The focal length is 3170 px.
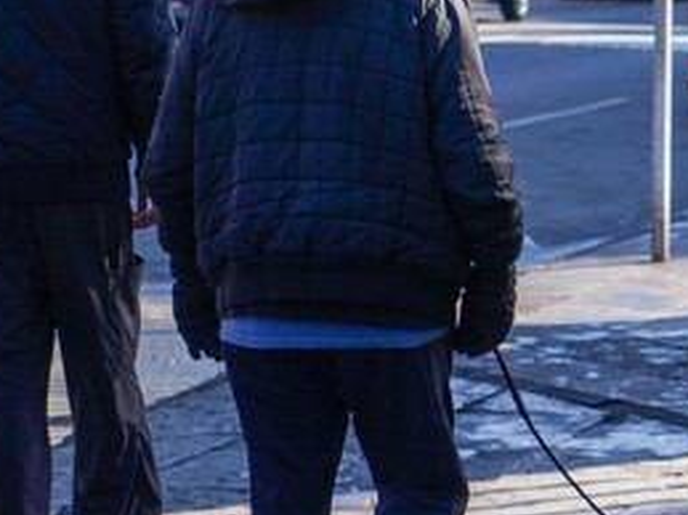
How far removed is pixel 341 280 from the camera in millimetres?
5464

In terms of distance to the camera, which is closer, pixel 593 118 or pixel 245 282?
pixel 245 282

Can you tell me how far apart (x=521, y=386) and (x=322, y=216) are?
4.69 meters

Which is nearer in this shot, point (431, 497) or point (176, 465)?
point (431, 497)

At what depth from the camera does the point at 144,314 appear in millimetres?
12133

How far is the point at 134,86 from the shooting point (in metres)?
6.64

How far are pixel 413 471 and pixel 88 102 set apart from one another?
1.38m

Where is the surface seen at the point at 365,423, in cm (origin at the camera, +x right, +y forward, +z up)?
(4, 561, -29)

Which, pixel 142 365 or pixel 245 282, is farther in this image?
pixel 142 365

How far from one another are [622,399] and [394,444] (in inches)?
169

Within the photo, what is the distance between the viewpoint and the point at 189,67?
568 cm

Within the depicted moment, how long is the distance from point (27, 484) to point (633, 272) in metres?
6.72

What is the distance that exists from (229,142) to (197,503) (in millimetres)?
2800

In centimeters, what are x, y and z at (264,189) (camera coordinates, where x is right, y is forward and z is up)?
(-14, 548, 12)

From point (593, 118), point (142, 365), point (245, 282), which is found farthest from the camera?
point (593, 118)

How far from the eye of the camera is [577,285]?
12.6 meters

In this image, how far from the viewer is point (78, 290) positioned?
6654mm

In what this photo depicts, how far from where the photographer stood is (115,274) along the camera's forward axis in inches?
265

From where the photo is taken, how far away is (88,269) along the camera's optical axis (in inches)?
262

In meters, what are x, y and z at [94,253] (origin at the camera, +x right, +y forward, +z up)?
(-0.52, 6.66, 0.01)

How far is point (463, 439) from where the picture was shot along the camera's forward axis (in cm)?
914

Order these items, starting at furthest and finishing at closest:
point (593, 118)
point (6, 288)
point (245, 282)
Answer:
point (593, 118) → point (6, 288) → point (245, 282)

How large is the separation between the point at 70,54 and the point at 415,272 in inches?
54.2
